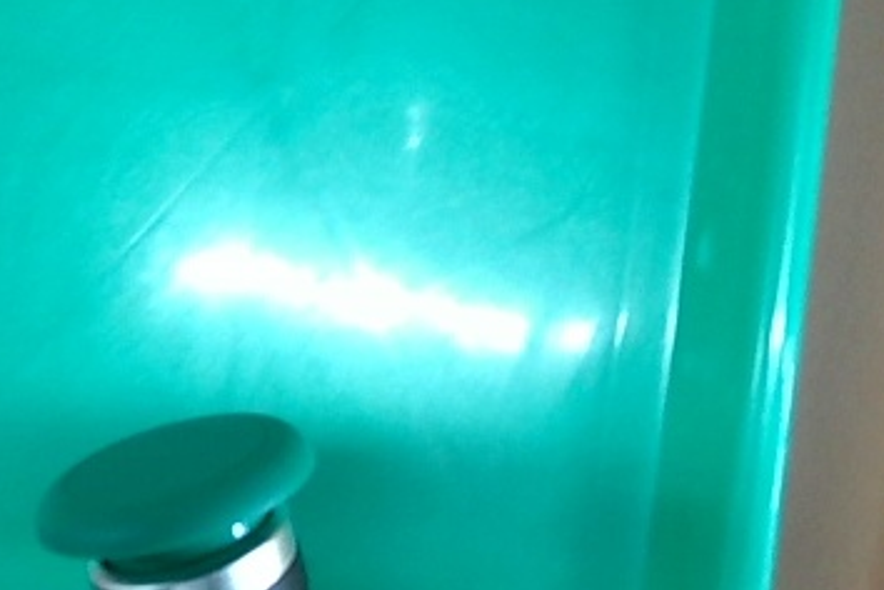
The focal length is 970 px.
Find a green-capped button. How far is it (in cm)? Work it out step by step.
Position in the image: (166, 498)
Edges: (40, 534), (311, 457)
Size in pixels = sqrt((311 - 40)**2 + (534 - 457)**2) = 282 px
Physical size ~ 4.2 cm
Depth = focal length * physical size / size in pixels = 970 * 4.2 / 282 = 14.4 cm
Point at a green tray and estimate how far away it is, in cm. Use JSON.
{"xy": [338, 73], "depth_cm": 24.2}
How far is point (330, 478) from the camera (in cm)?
23.6
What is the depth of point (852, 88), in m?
0.24
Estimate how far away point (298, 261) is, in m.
0.24
